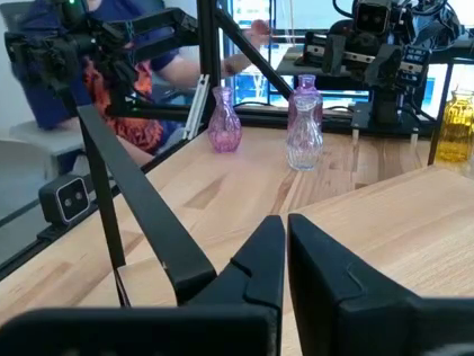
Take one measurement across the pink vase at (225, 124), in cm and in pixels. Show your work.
Actual span ≈ 11.3 cm
Endpoints: (225, 87), (225, 152)
Apparent span = 152 − 87 = 65 px
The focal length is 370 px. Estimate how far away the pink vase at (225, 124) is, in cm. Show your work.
Depth = focal length × actual span ÷ apparent span = 370 × 11.3 ÷ 65 = 64.3 cm
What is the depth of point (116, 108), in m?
0.894
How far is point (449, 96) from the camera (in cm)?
61.4
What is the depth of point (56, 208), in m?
0.420
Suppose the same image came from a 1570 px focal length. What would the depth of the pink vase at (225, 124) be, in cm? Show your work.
Depth = focal length × actual span ÷ apparent span = 1570 × 11.3 ÷ 65 = 272.9 cm
